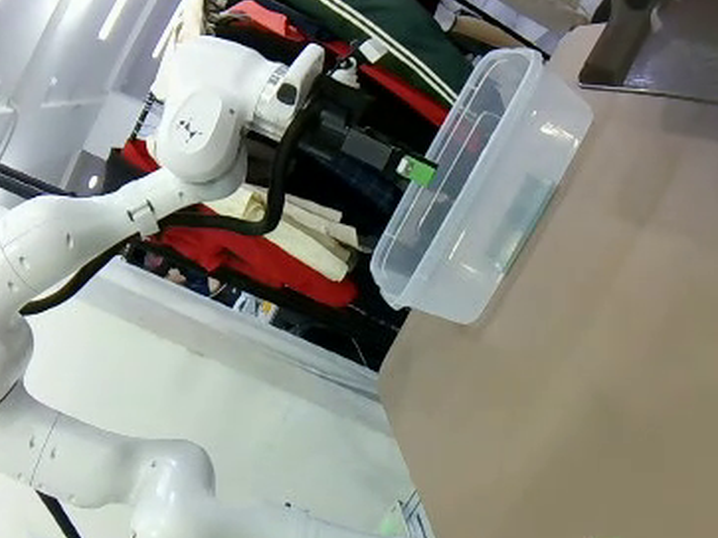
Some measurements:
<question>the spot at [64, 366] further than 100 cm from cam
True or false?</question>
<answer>true</answer>
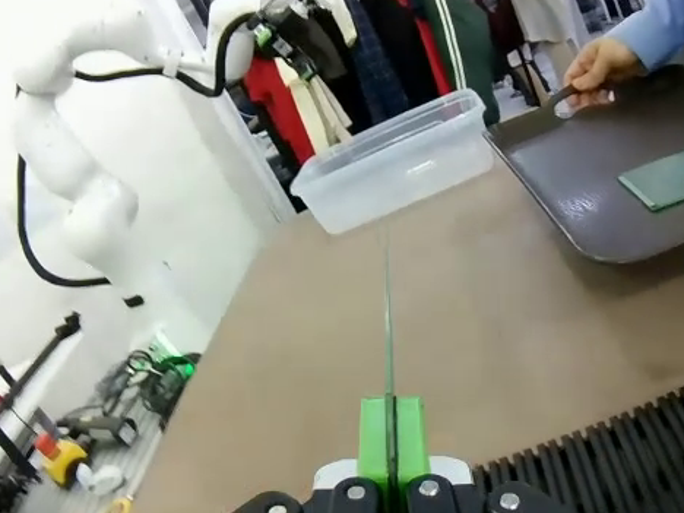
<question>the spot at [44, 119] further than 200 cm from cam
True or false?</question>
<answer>false</answer>
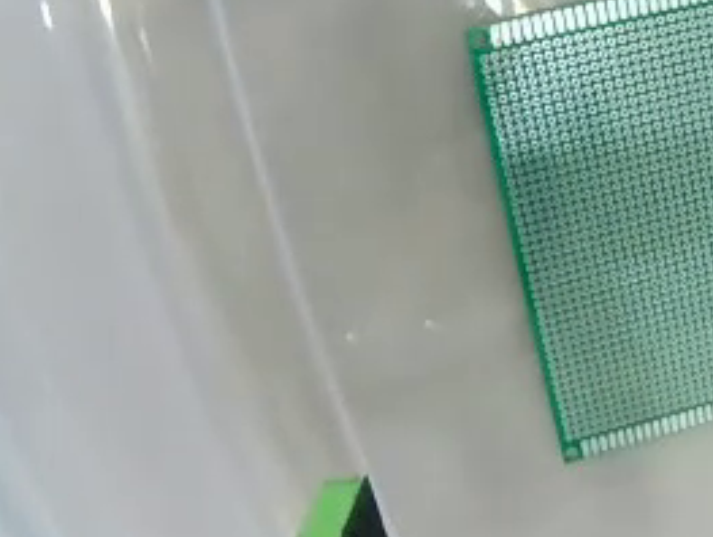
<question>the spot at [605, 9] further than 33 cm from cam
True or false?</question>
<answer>false</answer>
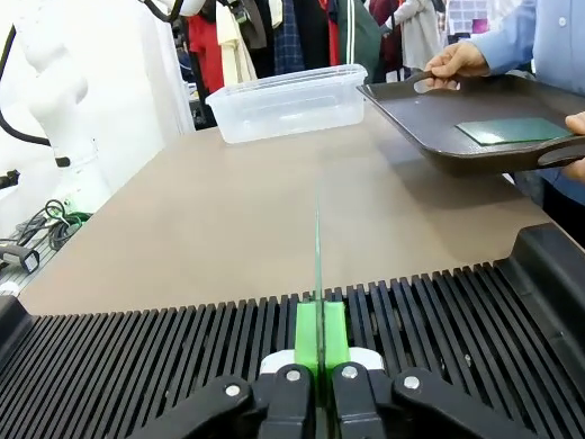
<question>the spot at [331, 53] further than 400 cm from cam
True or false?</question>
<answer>false</answer>
